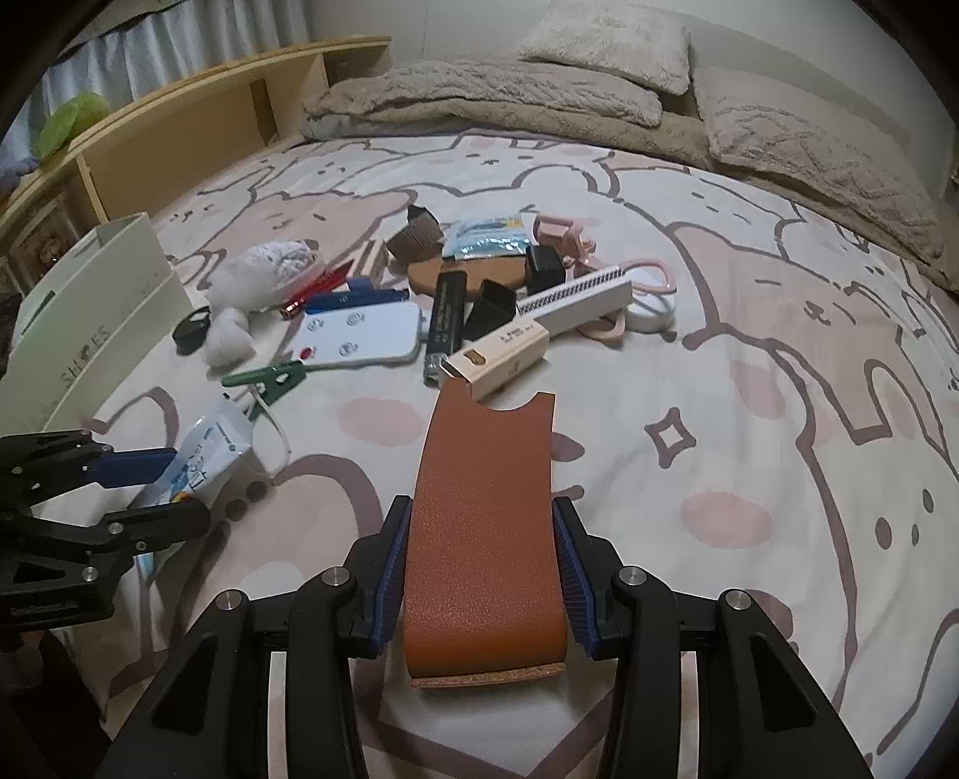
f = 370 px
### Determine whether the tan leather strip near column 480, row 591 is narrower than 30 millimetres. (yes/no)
no

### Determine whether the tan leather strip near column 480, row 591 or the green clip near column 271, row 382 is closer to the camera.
the tan leather strip

